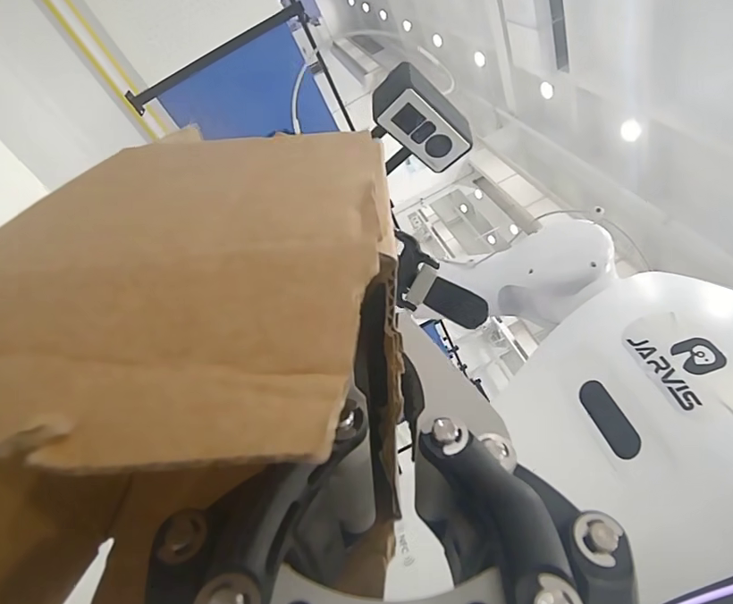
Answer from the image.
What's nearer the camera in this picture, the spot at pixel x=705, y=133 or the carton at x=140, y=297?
The carton at x=140, y=297.
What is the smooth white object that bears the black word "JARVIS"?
The body of a robot
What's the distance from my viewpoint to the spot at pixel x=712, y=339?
11.5 in.
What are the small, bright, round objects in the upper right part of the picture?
They are ceiling lights.
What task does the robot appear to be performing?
The robot appears to be gripping the edge of a cardboard box with its gripper.
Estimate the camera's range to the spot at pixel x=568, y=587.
2.2 in.
